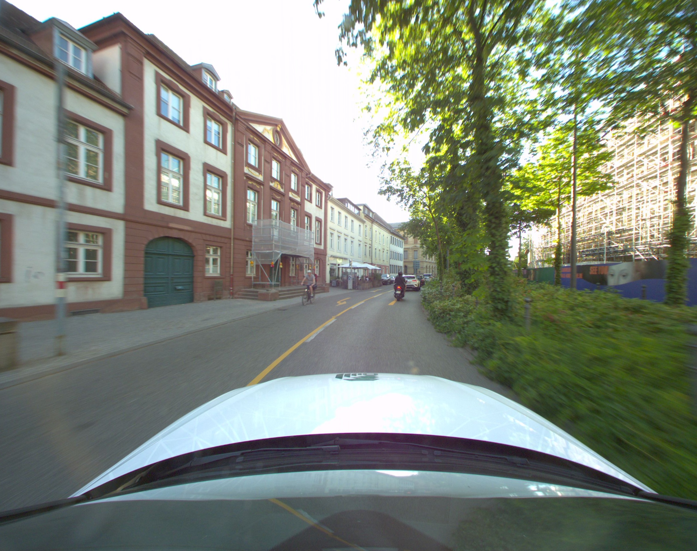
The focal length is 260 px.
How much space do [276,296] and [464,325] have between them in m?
11.8

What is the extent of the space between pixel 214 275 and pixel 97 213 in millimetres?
5976

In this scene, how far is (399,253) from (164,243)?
198 ft

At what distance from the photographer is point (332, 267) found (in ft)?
115

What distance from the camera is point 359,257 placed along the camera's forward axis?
41588 mm

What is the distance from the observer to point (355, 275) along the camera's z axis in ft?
110

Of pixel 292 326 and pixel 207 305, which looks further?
pixel 207 305

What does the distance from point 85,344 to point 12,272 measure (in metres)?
4.52

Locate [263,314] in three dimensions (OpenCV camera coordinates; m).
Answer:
(-3.68, 1.62, 10.64)

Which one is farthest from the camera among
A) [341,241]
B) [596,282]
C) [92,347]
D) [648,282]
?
[341,241]

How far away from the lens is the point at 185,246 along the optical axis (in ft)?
43.1

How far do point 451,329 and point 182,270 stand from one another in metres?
12.8

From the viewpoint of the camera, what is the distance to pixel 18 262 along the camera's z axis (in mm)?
7710

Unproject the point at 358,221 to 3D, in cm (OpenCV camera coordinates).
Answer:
(75, -806, 4090)

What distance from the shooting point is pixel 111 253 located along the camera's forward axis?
9918 mm

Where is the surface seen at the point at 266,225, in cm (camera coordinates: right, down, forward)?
(-615, -341, 1852)

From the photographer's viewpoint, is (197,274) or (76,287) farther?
(197,274)

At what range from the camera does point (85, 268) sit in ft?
30.6

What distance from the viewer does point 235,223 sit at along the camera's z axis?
619 inches

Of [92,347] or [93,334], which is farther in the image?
[93,334]

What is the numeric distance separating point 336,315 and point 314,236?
17.7m

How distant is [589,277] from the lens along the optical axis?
486 inches

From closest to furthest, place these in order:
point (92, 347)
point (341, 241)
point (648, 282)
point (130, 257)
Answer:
1. point (92, 347)
2. point (648, 282)
3. point (130, 257)
4. point (341, 241)
